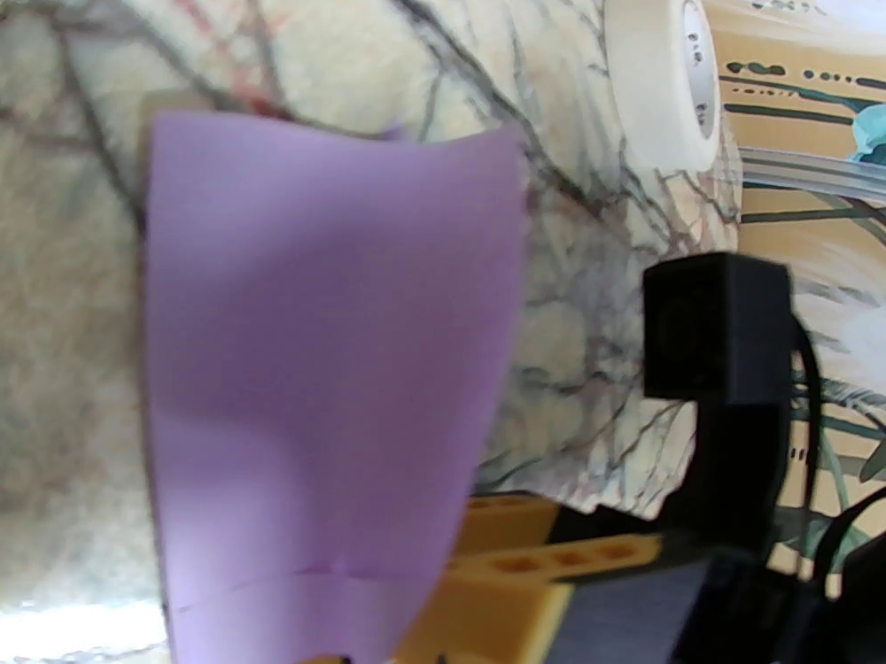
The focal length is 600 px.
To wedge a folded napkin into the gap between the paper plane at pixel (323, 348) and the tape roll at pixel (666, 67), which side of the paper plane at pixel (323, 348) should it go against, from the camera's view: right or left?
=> right
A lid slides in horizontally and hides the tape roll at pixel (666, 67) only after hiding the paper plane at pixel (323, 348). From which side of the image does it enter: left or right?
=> left
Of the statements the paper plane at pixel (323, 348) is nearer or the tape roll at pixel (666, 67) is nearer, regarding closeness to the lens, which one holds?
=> the paper plane is nearer
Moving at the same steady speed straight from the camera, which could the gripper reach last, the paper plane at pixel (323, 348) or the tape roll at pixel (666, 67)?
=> the tape roll
